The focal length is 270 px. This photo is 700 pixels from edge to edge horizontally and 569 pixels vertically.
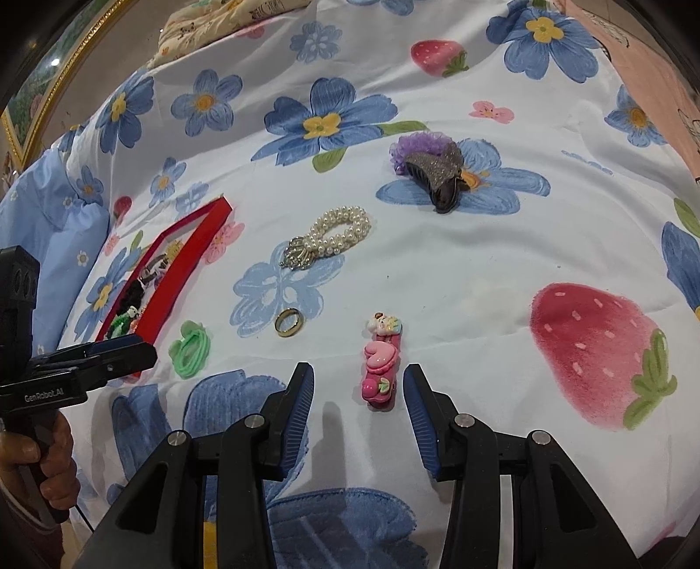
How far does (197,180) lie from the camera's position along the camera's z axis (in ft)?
1.595

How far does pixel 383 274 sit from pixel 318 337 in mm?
66

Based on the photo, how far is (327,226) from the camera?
25.2cm

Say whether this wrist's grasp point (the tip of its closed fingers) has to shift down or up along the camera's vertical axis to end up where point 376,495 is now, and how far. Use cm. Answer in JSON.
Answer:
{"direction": "down", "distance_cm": 5.4}

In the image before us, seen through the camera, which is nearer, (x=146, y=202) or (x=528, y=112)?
(x=528, y=112)

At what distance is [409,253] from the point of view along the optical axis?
20.1 centimetres

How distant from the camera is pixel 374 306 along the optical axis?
0.182m

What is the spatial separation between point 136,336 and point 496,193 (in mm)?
354

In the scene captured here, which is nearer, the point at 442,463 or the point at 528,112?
the point at 442,463

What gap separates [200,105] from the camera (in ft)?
1.348

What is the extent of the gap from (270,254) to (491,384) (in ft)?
0.746

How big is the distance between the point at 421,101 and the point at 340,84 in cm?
17.1

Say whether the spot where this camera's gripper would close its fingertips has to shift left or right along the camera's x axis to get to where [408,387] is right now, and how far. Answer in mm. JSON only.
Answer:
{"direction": "right", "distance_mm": 21}

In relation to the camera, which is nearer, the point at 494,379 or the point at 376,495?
the point at 376,495

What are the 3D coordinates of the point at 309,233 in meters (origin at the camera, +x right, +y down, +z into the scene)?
(-0.045, -0.065, 0.255)

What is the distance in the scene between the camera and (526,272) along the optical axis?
0.521ft

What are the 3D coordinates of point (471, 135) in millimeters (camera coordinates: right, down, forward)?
(157, -223, 291)

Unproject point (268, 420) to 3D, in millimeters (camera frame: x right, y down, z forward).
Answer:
(-27, 37, 74)

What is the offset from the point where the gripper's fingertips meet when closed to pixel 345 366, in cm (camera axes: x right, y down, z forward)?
(-0.7, 0.3, 2.8)

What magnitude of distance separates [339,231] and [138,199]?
713 mm

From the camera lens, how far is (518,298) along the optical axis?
15.0 centimetres

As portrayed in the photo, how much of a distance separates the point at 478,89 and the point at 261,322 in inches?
21.01

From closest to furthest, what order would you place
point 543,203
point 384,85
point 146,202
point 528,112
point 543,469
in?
point 543,469, point 543,203, point 528,112, point 384,85, point 146,202

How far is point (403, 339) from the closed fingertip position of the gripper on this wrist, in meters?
0.042

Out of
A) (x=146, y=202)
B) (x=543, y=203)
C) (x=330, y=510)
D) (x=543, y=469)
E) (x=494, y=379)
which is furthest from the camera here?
(x=146, y=202)

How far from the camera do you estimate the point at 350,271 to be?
0.686 ft

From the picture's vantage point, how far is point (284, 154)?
414 mm
